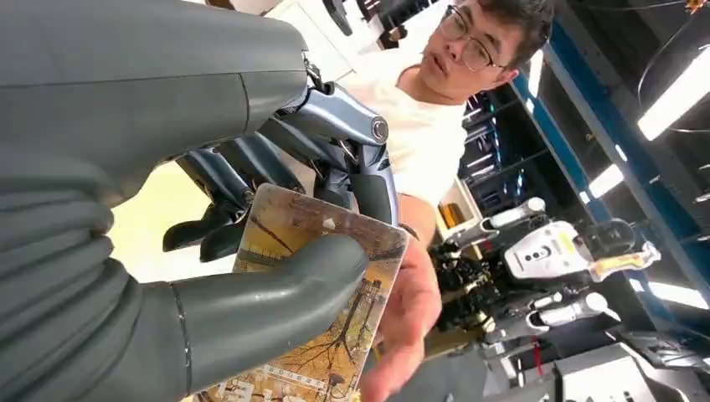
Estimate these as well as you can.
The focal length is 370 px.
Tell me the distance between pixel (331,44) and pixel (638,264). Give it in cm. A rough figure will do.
183 centimeters
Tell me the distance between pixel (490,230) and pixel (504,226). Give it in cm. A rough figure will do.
8 centimeters
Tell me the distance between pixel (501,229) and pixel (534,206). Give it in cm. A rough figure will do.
22 centimeters
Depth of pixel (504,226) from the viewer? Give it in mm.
2093 millimeters
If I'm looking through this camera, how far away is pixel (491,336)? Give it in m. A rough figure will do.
1.97 meters
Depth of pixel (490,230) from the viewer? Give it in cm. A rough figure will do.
213 centimeters
